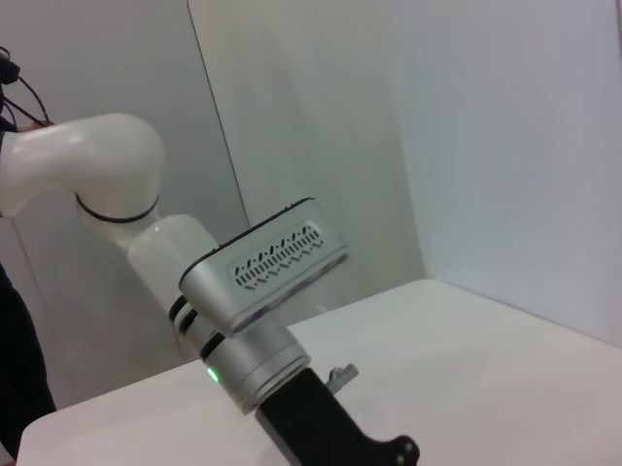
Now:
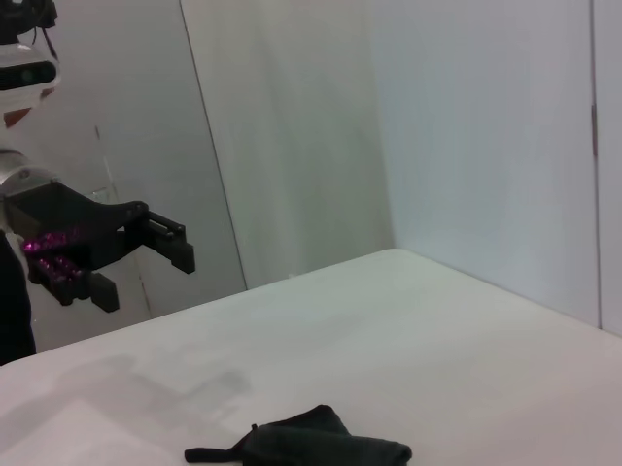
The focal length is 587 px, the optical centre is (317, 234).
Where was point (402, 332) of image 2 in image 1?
[441, 371]
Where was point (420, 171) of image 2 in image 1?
[448, 200]
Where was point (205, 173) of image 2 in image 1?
[229, 207]
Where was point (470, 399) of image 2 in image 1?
[520, 444]
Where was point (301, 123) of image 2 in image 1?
[323, 155]
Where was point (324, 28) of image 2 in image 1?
[341, 60]
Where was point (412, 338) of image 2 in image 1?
[452, 377]
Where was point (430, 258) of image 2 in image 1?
[463, 289]
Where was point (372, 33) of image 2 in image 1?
[391, 64]
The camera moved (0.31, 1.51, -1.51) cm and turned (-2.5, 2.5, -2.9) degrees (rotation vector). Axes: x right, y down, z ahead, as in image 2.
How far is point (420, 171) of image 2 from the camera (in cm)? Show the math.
Match in image 1: (448, 200)
Lens distortion: small
With the camera's turn undone = (448, 200) rotated by (2.5, -2.5, 2.9) degrees = (424, 181)
Parallax in y = 181 - 171 = 10 px
Pixels from centre = 181 - 234 = -53 px
Depth = (focal length × move down - pixels from centre × move ahead) / parallax = (587 × 1.51 - (-53) × (-1.51)) / 10 = (886.37 - 80.03) / 10 = 806.34 / 10 = 80.6 cm
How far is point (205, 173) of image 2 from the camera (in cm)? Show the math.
Match in image 1: (229, 207)
Lens distortion: small
With the camera's turn undone = (229, 207) rotated by (2.5, -2.5, 2.9) degrees = (204, 176)
Parallax in y = 176 - 173 = 3 px, too small to triangulate
Estimated depth ≈ 205.8 cm
